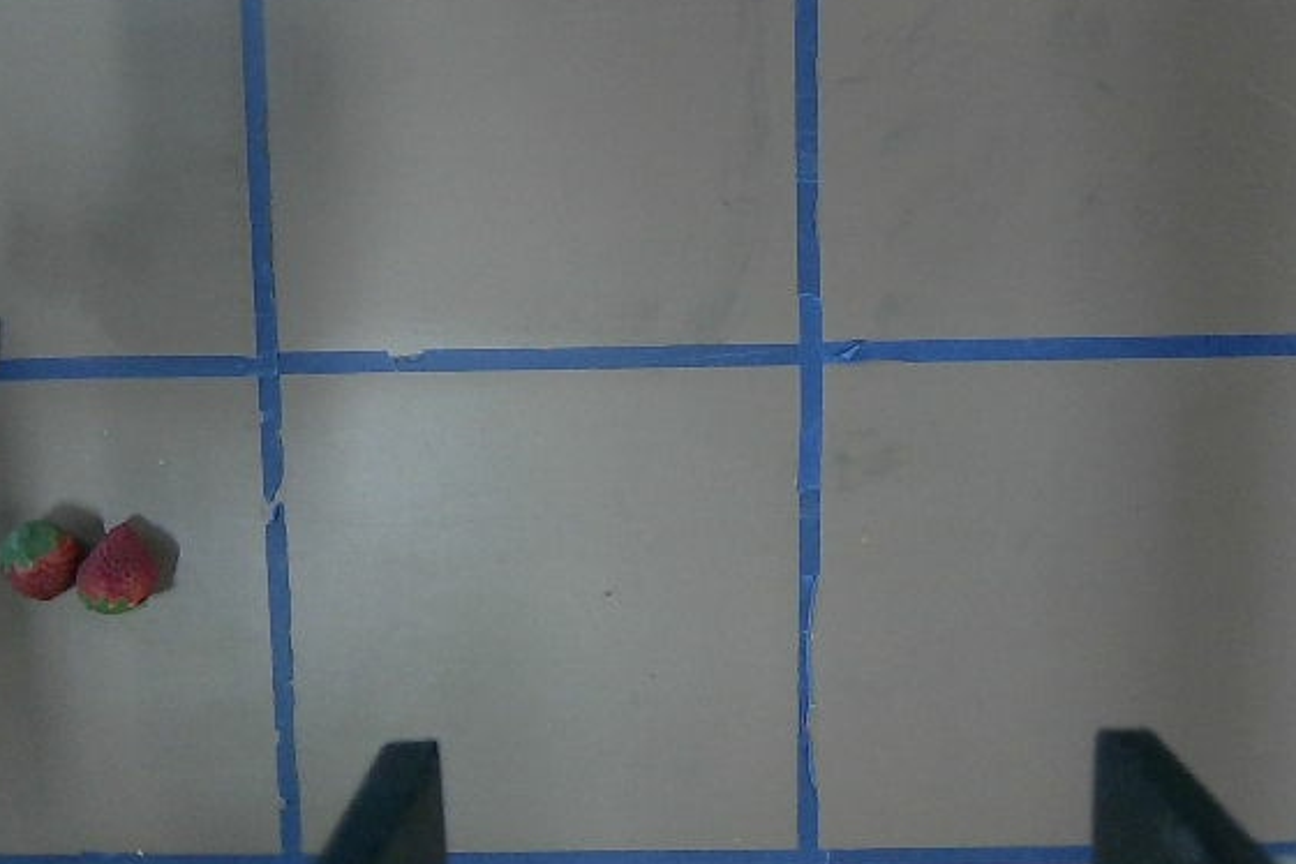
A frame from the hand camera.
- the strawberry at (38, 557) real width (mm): 32
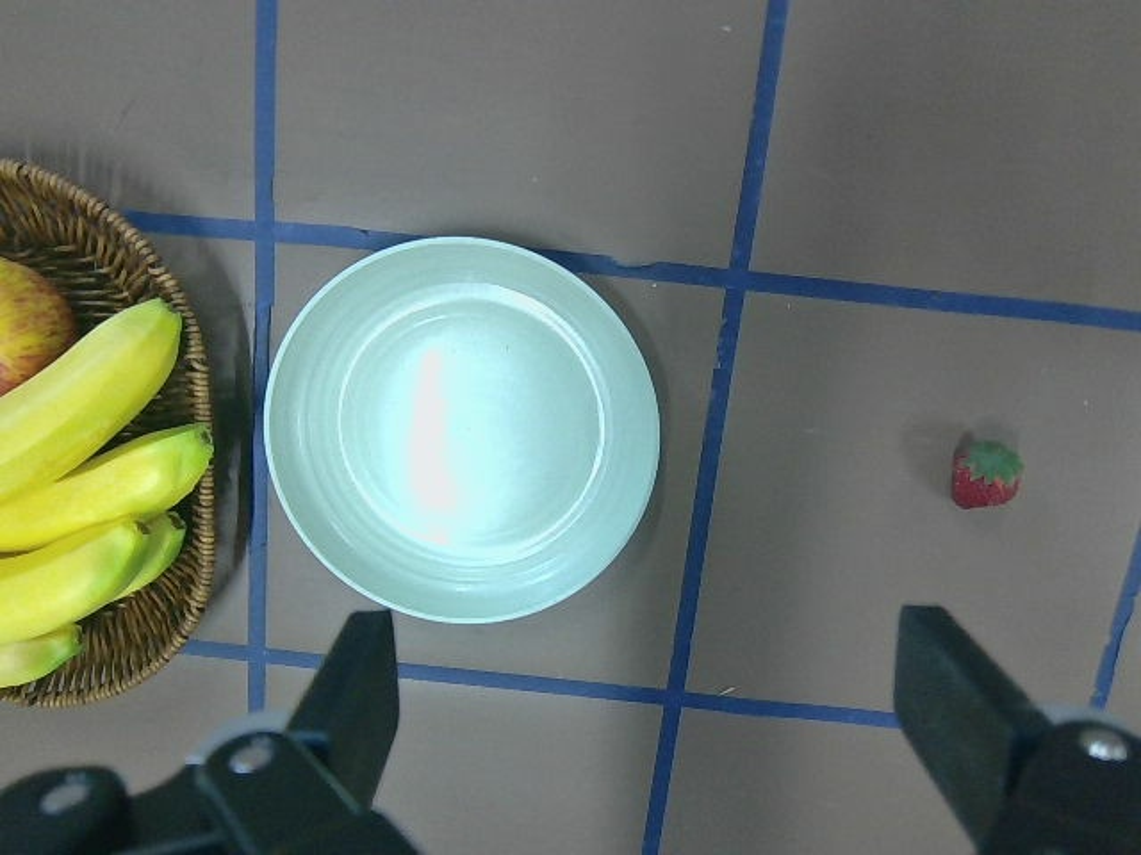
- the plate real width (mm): 195
